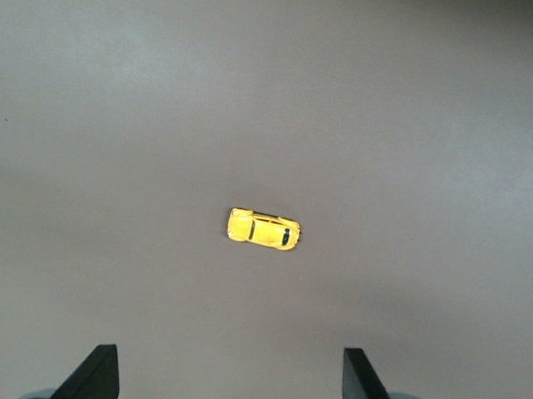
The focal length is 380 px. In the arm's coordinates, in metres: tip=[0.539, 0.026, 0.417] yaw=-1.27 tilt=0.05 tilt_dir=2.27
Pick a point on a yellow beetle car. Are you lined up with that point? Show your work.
Yellow beetle car: pixel (274, 232)
Going straight down, the gripper lands at: (260, 221)
Error right in the picture ≈ 0.020 m
Error up in the picture ≈ -0.016 m
Picture right, in the arm's axes = (cos(yaw), sin(yaw)) = (cos(-1.27), sin(-1.27)) = (0.296, -0.955)
Picture up, in the arm's axes = (-sin(yaw), cos(yaw)) = (0.955, 0.296)
Move = error right * picture right + error up * picture up = 0.020 * (0.296, -0.955) + (-0.016) * (0.955, 0.296) = (-0.009, -0.024) m
Goal = tip + move = (0.539, 0.026) + (-0.009, -0.024) = (0.530, 0.002) m
Length of the move = sqrt((-0.009)^2 + (-0.024)^2) = 0.026 m
Lined up (within 0.02 m)? 0.026 >= 0.02, so no
